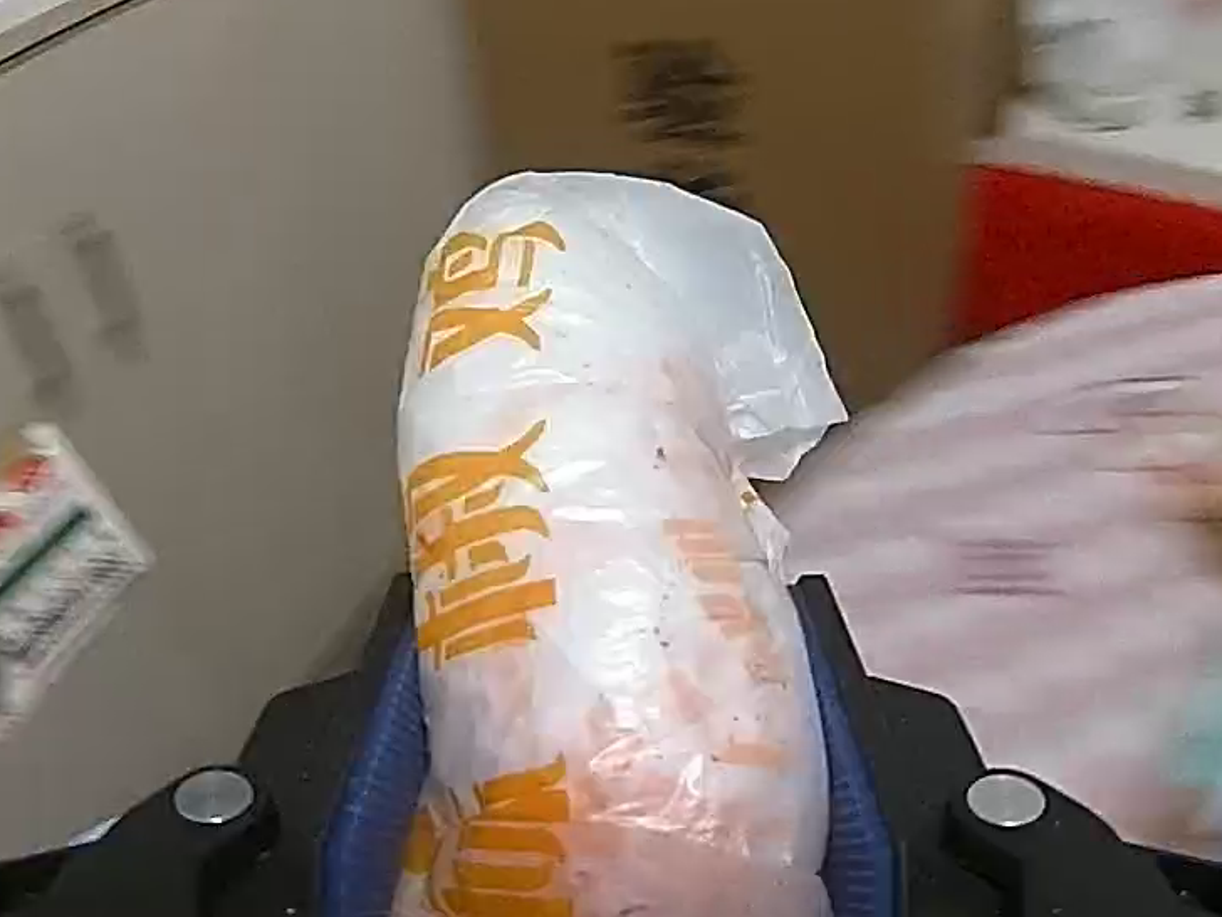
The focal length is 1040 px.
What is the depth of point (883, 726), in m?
0.089
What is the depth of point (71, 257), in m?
0.636
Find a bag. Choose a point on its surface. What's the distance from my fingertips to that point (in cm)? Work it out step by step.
Where the fingertips would meet: pixel (619, 628), depth ≈ 12.9 cm
Bag: pixel (608, 655), depth ≈ 9.3 cm
Forward = object depth − fingertip depth = 9.3 − 12.9 = -3.6 cm
Right of the fingertips ≈ -0.1 cm
Down from the fingertips ≈ -0.7 cm
Distance = √(forward² + right² + down²) = √((-3.6)² + (-0.1)² + (-0.7)²) = 3.7 cm
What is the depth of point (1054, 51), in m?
1.157
